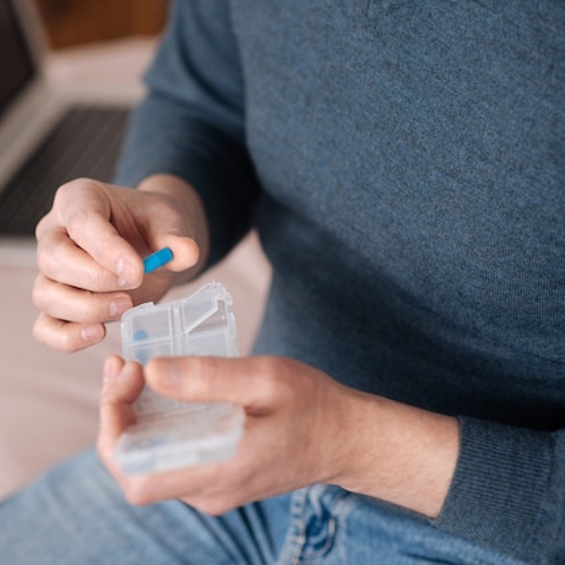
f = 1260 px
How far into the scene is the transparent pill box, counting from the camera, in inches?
About 26.2 inches.

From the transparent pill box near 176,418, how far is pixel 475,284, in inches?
About 8.4 inches.

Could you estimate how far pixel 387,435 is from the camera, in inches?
About 28.5 inches.

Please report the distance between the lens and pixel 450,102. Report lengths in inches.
About 29.1 inches.

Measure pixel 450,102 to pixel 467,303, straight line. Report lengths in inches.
About 4.9 inches.

